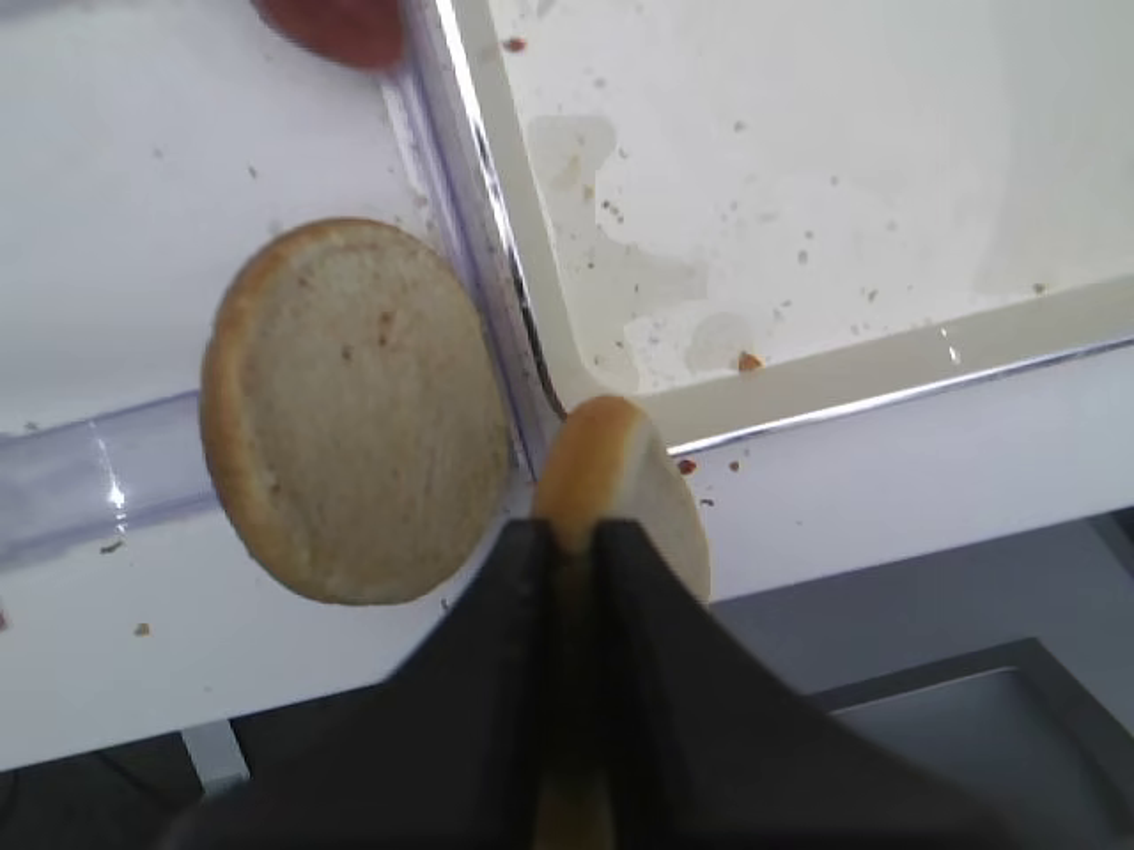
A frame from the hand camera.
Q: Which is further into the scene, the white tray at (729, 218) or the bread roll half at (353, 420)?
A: The white tray
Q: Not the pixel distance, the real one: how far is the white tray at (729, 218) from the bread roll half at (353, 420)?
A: Around 115 mm
